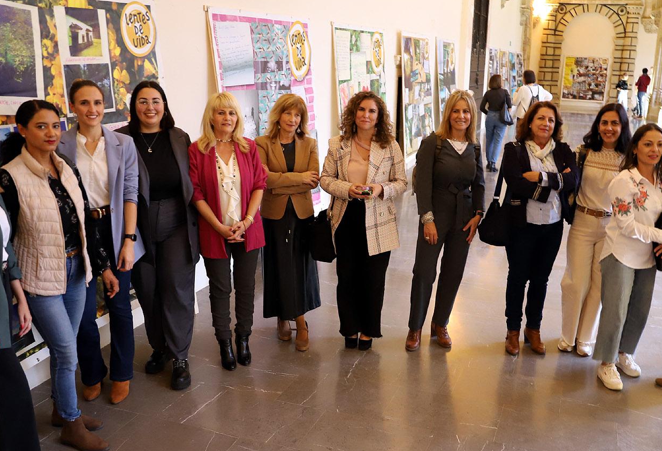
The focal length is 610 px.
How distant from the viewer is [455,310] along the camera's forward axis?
4974mm

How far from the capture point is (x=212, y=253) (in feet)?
12.6

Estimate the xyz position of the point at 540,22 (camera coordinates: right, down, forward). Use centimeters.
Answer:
(985, -949, 2869)

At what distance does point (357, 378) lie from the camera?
153 inches

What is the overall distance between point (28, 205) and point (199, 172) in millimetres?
1063

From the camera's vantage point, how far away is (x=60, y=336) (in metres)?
3.03

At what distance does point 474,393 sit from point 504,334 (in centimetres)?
94

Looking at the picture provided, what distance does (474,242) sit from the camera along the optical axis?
6.95 metres

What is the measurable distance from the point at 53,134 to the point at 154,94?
72cm

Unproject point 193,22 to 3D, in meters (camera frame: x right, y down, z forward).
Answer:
(-1.08, -1.61, 4.94)

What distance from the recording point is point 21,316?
2827mm

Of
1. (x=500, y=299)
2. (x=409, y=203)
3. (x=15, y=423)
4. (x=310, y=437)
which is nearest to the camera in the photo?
(x=15, y=423)

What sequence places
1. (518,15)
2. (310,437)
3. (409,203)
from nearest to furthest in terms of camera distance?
(310,437)
(409,203)
(518,15)

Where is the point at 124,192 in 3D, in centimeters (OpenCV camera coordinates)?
(-112, -18, 337)

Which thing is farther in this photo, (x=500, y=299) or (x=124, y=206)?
(x=500, y=299)

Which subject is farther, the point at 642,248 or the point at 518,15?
the point at 518,15

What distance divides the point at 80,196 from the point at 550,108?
2.73m

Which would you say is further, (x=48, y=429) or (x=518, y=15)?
(x=518, y=15)

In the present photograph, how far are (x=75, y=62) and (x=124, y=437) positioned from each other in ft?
7.37

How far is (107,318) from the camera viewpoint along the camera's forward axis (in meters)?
4.23

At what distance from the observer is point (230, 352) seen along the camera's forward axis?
4020mm

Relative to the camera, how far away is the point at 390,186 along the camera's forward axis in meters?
3.87

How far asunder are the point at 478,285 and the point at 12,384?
3973 mm
